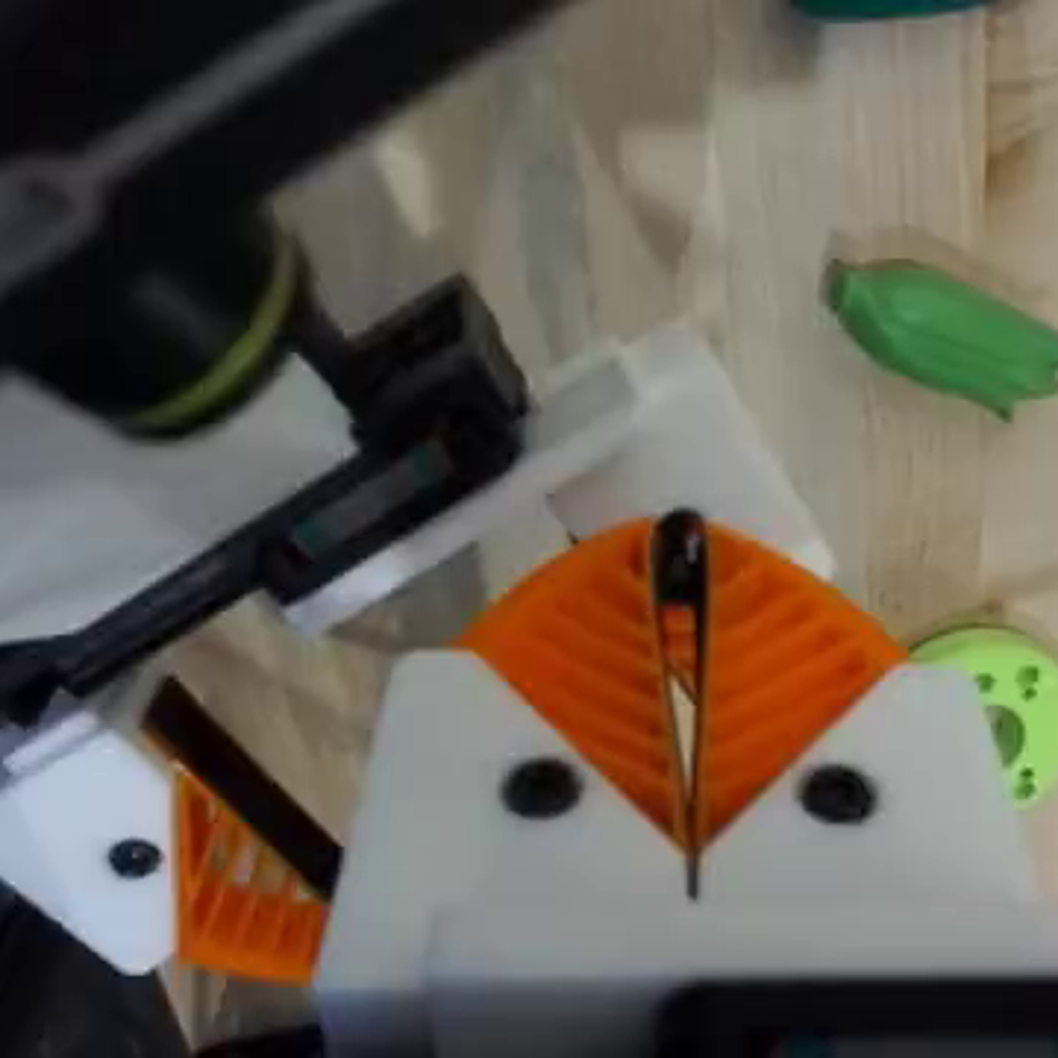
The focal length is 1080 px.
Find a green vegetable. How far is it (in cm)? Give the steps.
Position in the image: (927, 324)
Edges: (829, 277), (1055, 390)
Apparent size = sqrt((1055 - 829)^2 + (390 - 277)^2) = 253 px
Physical size: about 8.9 cm
Distance from the camera = focal length * physical size / apparent size = 1080 * 8.9 / 253 = 38.0 cm
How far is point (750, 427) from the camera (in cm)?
19.6
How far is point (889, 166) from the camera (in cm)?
36.3
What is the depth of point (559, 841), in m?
0.132
